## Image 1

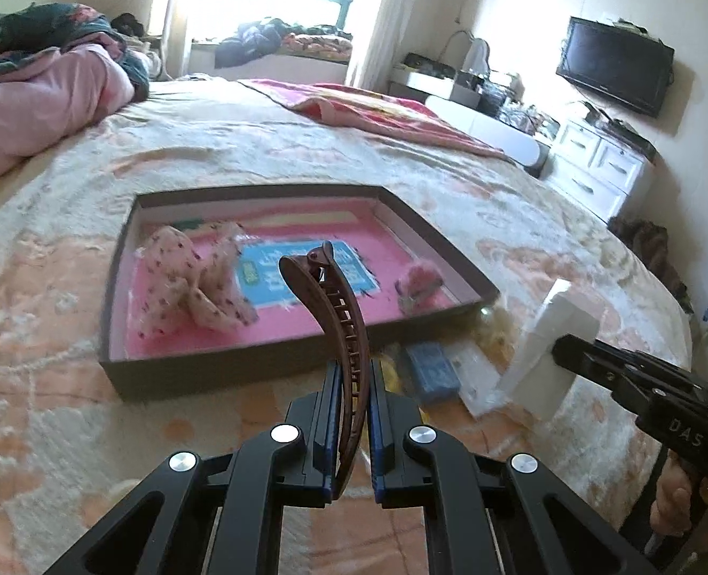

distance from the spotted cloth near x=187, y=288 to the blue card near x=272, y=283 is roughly 7 centimetres
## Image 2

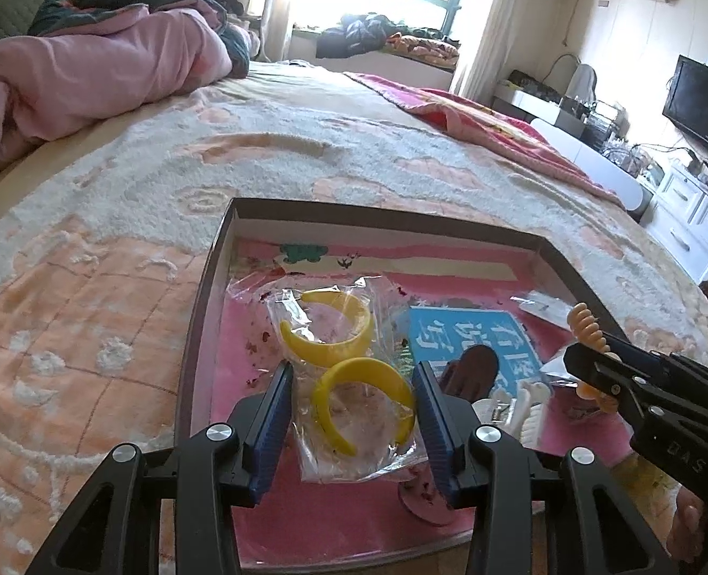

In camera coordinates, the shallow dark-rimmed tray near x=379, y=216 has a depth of 26 centimetres.
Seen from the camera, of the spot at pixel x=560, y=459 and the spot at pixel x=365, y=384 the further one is the spot at pixel x=365, y=384.
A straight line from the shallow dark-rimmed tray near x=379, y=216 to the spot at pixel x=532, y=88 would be 300 centimetres long.
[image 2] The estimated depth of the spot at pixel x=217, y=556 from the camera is 4 centimetres.
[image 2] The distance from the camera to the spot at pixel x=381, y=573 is 10 centimetres.
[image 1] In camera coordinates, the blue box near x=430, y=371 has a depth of 20 centimetres.
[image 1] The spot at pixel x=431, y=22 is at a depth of 230 centimetres.
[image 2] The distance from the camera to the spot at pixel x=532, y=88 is 218 centimetres.
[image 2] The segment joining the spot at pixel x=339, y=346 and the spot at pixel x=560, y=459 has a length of 8 centimetres.
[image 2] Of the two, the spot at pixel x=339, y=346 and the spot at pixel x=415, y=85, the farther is the spot at pixel x=415, y=85.
